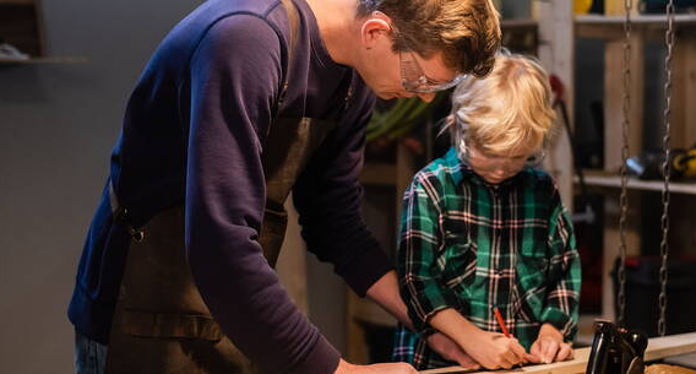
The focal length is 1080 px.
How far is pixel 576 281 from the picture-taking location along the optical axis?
8.29 feet

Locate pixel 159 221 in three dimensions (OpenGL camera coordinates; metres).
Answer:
(-0.35, -0.06, -2.01)

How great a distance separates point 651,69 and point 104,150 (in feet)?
7.94

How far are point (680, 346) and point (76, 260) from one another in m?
2.68

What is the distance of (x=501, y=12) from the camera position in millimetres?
5252

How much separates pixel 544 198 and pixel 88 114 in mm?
2343

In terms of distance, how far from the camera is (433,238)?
2.46 m

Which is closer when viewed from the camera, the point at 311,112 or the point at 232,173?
the point at 232,173

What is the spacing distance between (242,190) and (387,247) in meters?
3.64

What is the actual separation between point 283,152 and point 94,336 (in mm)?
513

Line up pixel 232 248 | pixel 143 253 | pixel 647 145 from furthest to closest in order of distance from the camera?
pixel 647 145, pixel 143 253, pixel 232 248

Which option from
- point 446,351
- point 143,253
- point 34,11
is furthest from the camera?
point 34,11

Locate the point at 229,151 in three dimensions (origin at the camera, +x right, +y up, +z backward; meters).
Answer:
(-0.18, 0.06, -1.69)

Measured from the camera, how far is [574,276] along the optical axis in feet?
8.30

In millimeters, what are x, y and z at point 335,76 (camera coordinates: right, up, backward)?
(-24, 205, -2010)

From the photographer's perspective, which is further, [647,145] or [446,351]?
[647,145]

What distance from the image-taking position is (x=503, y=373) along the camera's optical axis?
2.16m

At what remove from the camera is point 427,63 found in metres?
1.86

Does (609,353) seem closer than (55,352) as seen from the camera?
Yes

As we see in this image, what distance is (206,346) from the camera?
2.09 meters

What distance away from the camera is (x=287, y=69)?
187 cm

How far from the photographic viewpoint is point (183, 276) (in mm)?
2040

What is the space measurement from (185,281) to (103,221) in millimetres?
200
